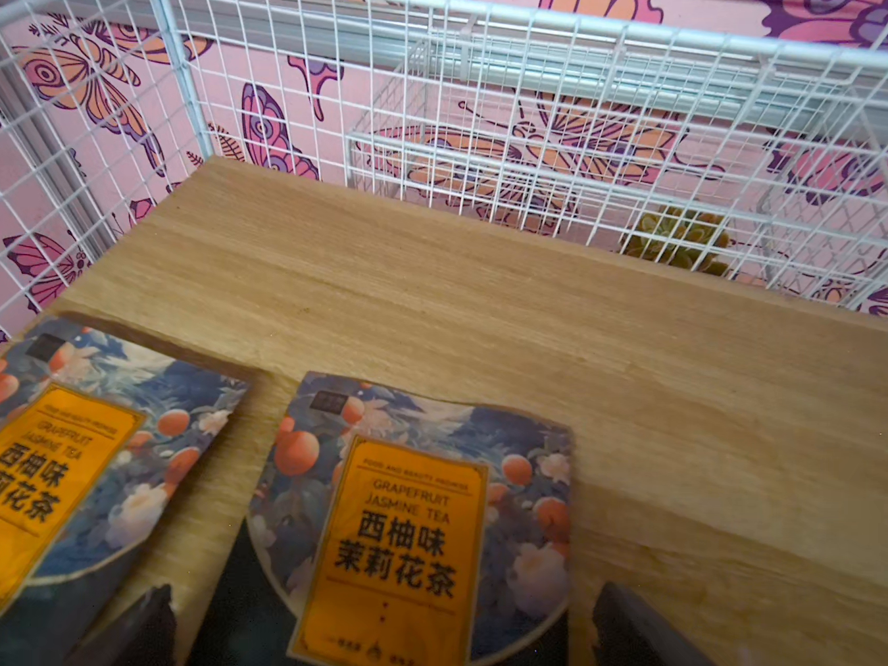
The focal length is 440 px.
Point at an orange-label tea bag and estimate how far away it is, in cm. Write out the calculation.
Position in the image: (390, 610)
Edges: (320, 543), (475, 589)
Apparent size = sqrt((475 - 320)^2 + (589 - 543)^2) = 162 px
Actual size ≈ 3.7 cm
Depth = focal length * actual size / apparent size = 440 * 3.7 / 162 = 10.0 cm
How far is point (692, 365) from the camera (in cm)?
14.3
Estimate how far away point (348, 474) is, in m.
0.117
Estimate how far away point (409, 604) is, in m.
0.099
